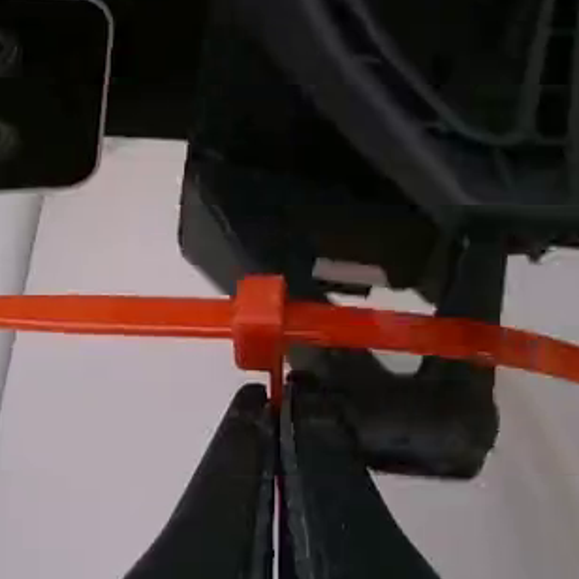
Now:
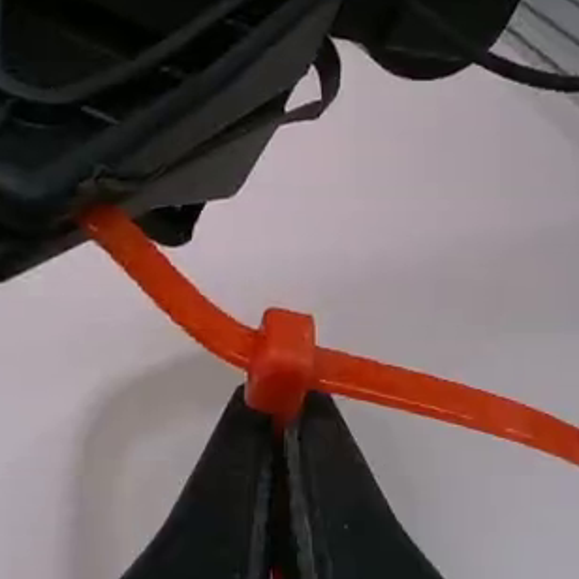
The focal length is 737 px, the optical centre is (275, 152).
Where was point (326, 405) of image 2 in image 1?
on the gripper
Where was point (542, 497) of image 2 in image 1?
out of view
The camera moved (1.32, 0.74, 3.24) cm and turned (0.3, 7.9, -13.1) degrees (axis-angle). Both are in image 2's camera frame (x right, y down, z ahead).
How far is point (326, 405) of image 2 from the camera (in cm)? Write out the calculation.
Match in image 1: it moves with the camera, so can't triangulate
Estimated depth ≈ 8.2 cm
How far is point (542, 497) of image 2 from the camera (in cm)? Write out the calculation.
Match in image 1: out of view, so can't triangulate
Estimated depth ≈ 34.6 cm
